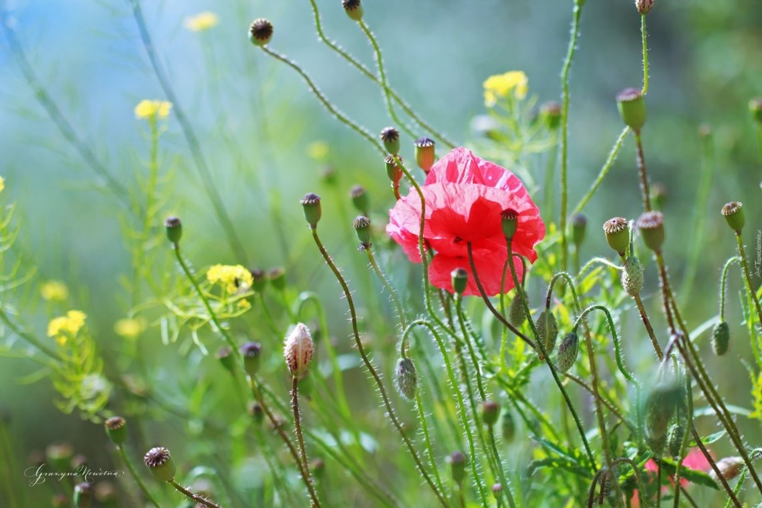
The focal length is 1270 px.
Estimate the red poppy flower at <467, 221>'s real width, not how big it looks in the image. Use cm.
Side to side, the width of the red poppy flower at <467, 221> is about 6.1cm.
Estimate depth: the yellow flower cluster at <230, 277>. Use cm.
The yellow flower cluster at <230, 277> has a depth from the camera of 57.8cm.
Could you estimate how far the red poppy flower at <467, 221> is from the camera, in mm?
From the lens, the red poppy flower at <467, 221> is about 509mm away.
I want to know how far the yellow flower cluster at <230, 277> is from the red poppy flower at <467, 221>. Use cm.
distance from the yellow flower cluster at <230, 277> to the red poppy flower at <467, 221> is roughly 12.6cm
